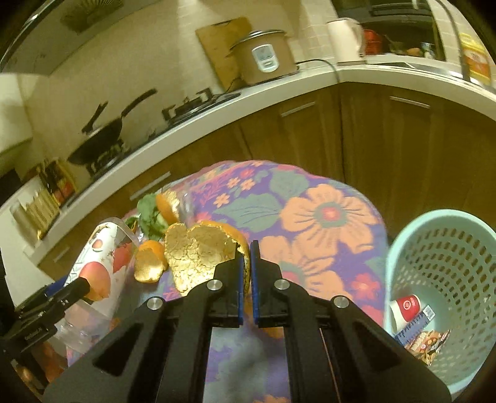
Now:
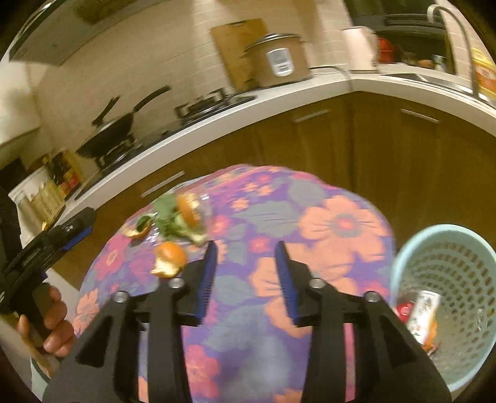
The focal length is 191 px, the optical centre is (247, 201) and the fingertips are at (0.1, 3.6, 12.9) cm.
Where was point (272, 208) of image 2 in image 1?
[254, 201]
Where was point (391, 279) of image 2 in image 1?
[385, 271]
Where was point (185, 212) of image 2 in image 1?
[164, 211]
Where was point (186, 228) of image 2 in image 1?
[167, 227]
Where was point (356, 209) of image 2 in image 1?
[342, 197]
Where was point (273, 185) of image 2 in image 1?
[255, 178]
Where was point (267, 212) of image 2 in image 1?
[248, 205]
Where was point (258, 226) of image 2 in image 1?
[238, 220]
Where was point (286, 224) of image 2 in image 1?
[267, 217]
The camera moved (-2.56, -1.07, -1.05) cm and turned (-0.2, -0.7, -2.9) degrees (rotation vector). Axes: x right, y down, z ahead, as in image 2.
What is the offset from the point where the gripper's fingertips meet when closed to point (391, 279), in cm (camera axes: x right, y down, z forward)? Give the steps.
In image 1: (385, 271)
Lens distortion: too large to triangulate
Depth by eye ≈ 14.5 cm
Right of the camera ≈ 15.0 cm
Down from the camera ≈ 8.2 cm
Offset = (right, down, depth) − fingertips = (15.0, 8.2, 14.5) − (0.1, 3.6, 12.9) = (14.9, 4.6, 1.6) cm
If I closed now, would that point be between the fingertips? no
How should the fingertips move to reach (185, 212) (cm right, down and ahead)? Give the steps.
In image 1: (164, 211)
Lens distortion: too large to triangulate
Depth by eye ≈ 24.4 cm
Right of the camera ≈ -8.2 cm
Down from the camera ≈ 1.4 cm
Offset = (right, down, depth) − fingertips = (-8.2, 1.4, 24.4) − (0.1, 3.6, 12.9) = (-8.3, -2.2, 11.5) cm
If I closed now, would that point be between the fingertips? no
